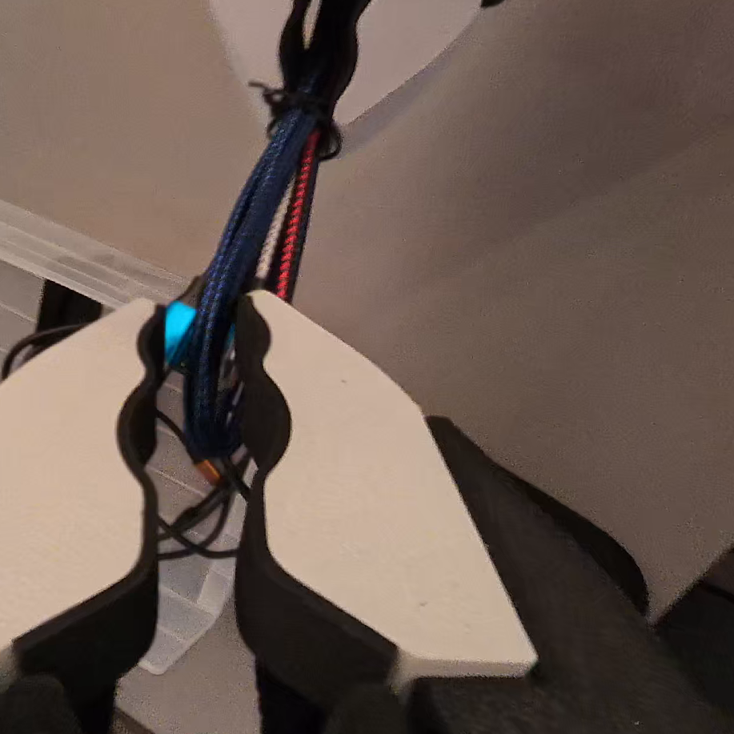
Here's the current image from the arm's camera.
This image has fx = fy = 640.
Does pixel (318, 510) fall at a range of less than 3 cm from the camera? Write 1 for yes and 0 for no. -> 0
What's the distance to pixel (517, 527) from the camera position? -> 8.5 cm
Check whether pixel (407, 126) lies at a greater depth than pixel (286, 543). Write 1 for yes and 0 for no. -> 1
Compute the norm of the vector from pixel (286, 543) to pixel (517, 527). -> 2.8 cm
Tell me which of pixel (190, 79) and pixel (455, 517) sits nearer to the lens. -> pixel (455, 517)
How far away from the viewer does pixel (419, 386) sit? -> 39.1 cm
